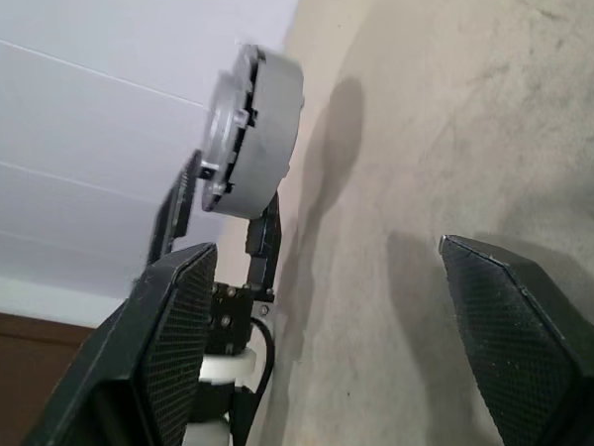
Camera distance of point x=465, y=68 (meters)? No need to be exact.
Depth: 0.14 meters.
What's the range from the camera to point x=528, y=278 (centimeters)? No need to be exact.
Looks like 7 centimeters.
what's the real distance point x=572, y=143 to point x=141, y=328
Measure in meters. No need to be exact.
approx 0.11 meters
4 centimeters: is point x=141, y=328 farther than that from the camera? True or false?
true
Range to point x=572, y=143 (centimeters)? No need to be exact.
Approximately 10 centimeters.
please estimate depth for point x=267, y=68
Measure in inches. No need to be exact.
Around 7 inches.
